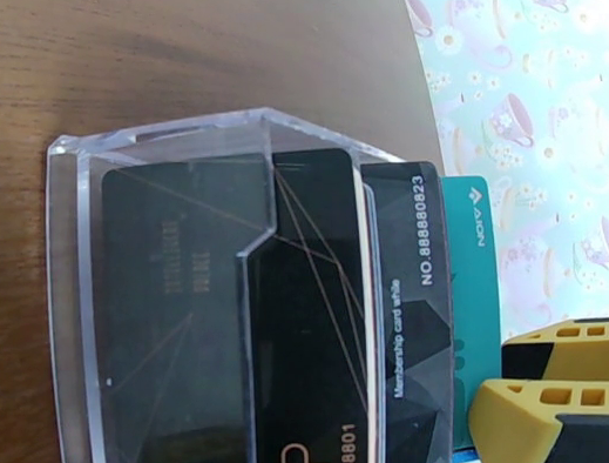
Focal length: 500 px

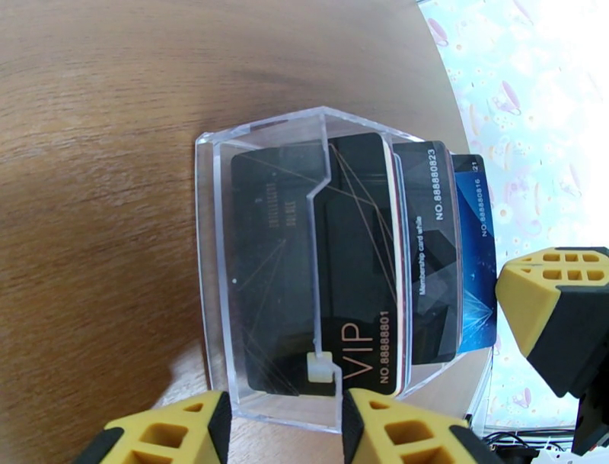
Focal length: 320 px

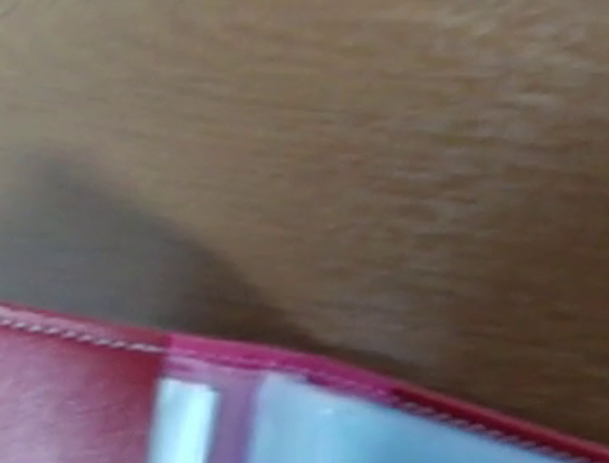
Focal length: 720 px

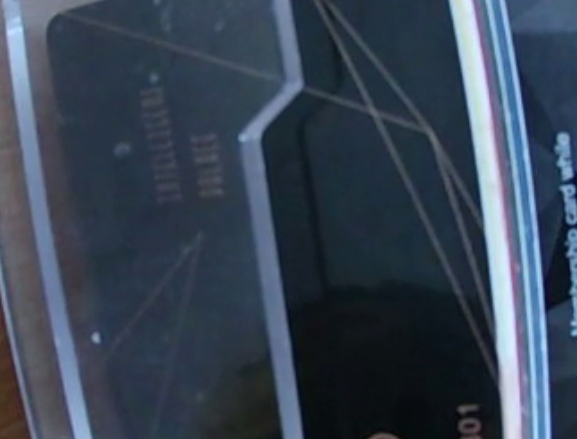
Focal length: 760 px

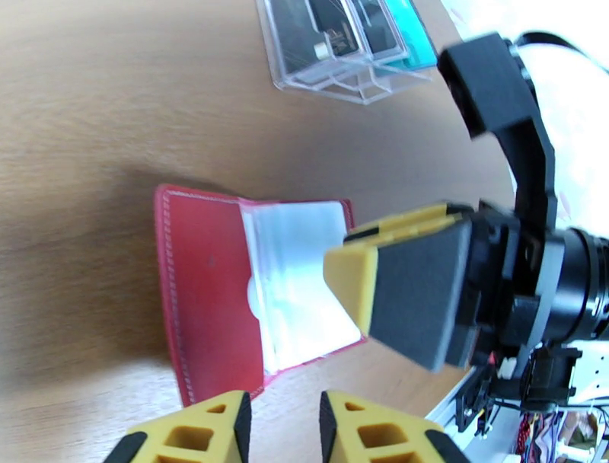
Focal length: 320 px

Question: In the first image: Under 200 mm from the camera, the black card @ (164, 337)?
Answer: yes

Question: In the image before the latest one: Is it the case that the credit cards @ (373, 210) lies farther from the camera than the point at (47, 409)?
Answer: no

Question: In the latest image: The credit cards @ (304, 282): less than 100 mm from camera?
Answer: no

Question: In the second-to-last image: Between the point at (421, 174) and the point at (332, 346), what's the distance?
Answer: roughly 22 mm

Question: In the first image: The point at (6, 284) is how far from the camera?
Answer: Maybe 83 mm.

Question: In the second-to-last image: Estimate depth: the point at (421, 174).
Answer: Depth: 82 mm.

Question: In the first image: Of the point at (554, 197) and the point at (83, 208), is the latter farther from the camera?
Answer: no

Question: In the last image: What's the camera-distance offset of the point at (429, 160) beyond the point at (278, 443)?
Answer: Looks like 124 mm.

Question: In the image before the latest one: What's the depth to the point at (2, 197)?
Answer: 101 mm or so.

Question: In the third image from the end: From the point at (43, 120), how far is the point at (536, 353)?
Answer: My estimate is 121 mm.

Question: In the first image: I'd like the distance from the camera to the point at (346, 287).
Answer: Roughly 89 mm from the viewpoint.

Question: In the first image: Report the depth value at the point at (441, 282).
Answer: It's roughly 115 mm from the lens.

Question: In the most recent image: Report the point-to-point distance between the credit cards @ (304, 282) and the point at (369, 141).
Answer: Around 135 mm, point to point.

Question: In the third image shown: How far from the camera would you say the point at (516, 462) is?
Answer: 97 mm or so.

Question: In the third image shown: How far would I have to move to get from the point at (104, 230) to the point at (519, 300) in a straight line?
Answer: I get 88 mm.

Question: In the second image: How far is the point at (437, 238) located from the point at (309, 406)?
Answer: It's about 74 mm.

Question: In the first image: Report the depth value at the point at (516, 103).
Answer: 545 mm, roughly.

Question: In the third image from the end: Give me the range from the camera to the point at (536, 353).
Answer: 113 mm, roughly.

